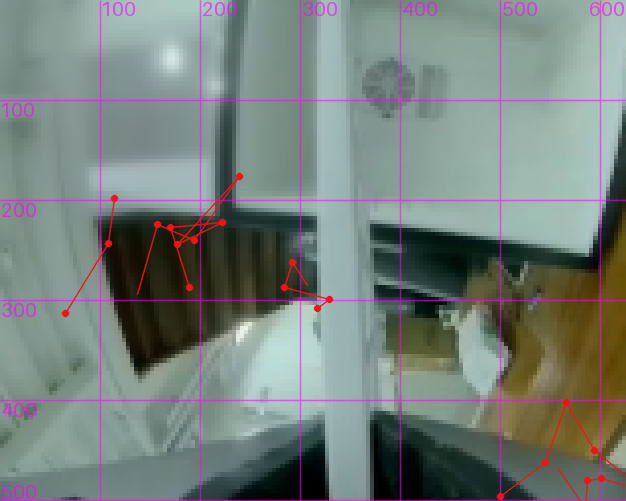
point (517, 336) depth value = 0.5 meters
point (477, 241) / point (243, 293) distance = 2.9 meters
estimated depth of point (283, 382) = 3.8 meters
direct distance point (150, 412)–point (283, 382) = 1.8 meters
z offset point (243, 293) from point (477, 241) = 2.7 meters
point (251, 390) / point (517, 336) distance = 3.8 meters
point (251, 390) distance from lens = 3.7 meters
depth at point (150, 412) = 2.3 meters
